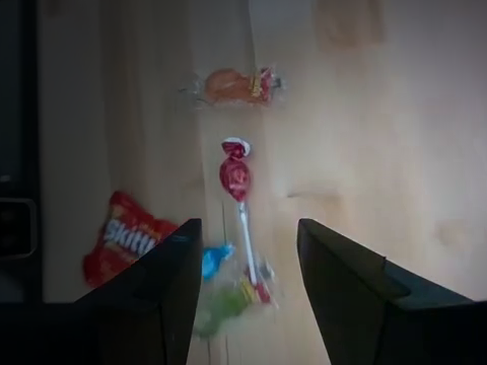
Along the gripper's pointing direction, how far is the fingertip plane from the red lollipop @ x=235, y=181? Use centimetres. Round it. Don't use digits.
Eleven centimetres
